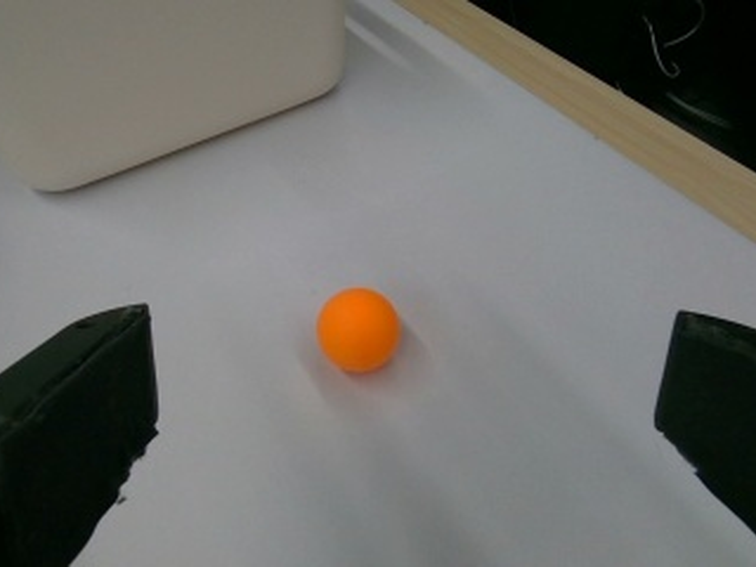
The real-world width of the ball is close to 3.9 cm.
